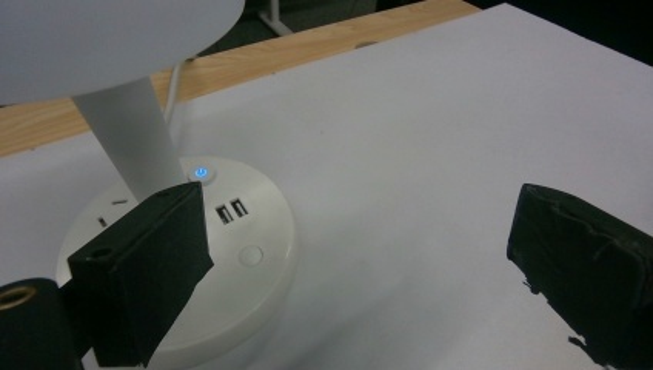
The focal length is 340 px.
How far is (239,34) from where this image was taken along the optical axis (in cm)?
155.9

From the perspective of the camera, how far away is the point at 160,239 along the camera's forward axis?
0.071m

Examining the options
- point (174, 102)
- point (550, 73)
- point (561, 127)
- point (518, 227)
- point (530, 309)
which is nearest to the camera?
point (518, 227)

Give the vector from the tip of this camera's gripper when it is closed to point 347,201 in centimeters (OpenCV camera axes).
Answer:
(0.5, 0.4, 12.0)

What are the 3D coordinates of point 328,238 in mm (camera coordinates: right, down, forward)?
(1, 34, 214)

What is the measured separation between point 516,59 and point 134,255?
0.441 m

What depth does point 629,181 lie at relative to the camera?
0.268 m

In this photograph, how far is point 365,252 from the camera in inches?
8.24

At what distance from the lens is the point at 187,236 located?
0.264 feet

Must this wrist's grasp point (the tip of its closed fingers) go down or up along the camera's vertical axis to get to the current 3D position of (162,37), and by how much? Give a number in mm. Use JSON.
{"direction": "up", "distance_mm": 42}

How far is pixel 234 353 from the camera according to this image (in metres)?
0.167

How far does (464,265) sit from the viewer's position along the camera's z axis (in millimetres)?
208

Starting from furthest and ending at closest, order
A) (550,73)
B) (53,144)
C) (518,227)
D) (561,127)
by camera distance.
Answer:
(550,73) > (561,127) > (53,144) > (518,227)

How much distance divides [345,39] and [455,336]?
35.6 centimetres

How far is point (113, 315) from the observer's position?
0.198 ft

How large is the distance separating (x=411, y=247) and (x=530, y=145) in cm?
16.1

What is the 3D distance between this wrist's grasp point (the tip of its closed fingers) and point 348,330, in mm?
95

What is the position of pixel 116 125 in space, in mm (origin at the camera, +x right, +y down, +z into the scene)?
(-69, -20, 109)

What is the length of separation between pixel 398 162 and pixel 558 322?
0.143 m

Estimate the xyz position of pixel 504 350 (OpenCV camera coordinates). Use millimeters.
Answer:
(95, 88, 177)

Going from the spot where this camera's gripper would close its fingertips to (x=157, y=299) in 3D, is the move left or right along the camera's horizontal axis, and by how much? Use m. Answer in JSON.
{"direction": "left", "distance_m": 0.045}

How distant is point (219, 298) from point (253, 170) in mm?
80

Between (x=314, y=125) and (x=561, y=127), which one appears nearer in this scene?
(x=314, y=125)

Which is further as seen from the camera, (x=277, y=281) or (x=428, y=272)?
(x=428, y=272)

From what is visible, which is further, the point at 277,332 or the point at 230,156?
the point at 230,156

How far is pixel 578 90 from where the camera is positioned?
351mm

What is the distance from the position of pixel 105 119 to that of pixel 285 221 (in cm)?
10.1
